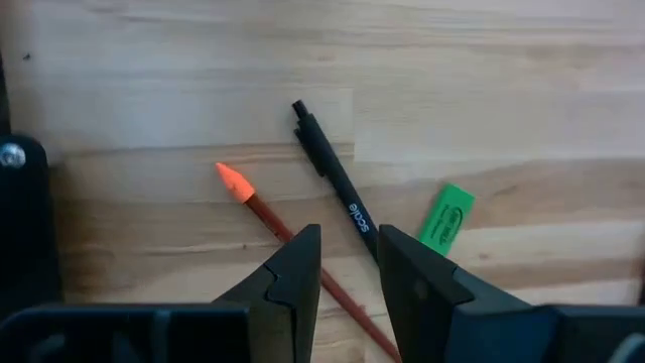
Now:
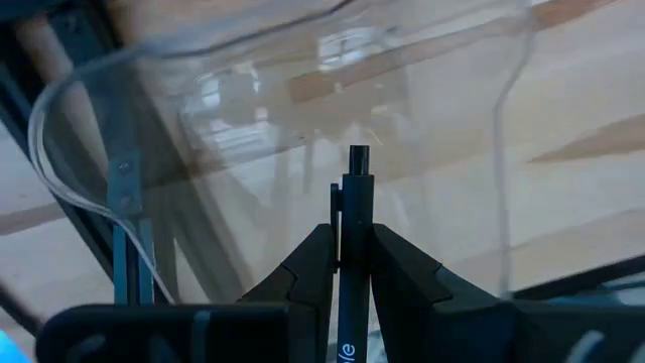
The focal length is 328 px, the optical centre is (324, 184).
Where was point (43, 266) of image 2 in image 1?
out of view
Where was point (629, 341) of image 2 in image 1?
on the gripper
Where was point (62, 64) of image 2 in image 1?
out of view
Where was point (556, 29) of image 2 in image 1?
out of view
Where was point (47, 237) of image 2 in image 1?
out of view
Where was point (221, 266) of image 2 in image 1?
out of view
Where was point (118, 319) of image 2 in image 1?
on the gripper
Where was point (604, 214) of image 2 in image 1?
out of view
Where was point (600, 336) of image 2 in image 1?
on the gripper
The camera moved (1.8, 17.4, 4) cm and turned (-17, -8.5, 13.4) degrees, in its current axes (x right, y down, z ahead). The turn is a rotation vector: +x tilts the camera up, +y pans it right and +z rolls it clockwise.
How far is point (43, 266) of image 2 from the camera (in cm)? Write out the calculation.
Match in image 1: out of view, so can't triangulate
Estimated depth ~ 24.0 cm
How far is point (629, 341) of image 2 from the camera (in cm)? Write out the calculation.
Match in image 1: it moves with the camera, so can't triangulate
Estimated depth ~ 3.7 cm
